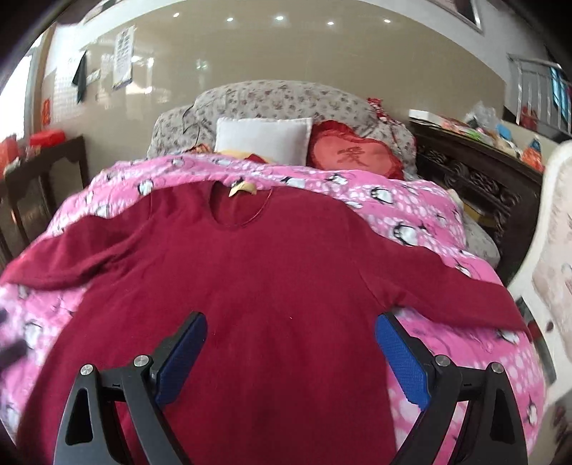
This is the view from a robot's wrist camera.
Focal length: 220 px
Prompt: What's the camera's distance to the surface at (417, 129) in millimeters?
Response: 1023

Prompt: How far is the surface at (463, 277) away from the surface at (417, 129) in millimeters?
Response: 1218

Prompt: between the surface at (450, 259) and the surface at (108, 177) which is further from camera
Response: surface at (108, 177)

